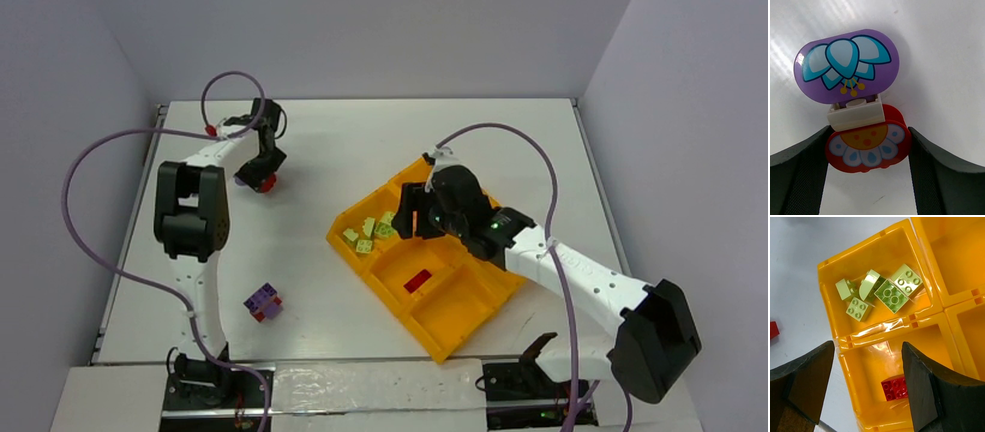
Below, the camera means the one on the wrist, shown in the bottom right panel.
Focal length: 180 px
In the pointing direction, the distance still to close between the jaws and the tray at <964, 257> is 0.15 m.
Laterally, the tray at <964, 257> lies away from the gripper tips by 0.14 m right.
